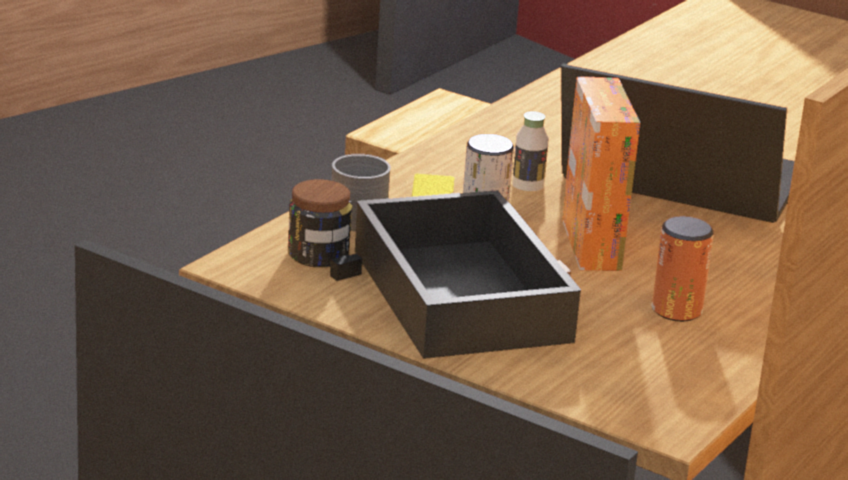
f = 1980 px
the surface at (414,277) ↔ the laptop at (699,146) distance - 0.6 metres
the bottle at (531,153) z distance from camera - 2.8 metres
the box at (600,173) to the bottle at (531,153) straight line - 0.3 metres
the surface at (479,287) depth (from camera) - 2.6 metres
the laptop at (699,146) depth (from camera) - 2.8 metres
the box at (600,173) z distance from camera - 2.6 metres
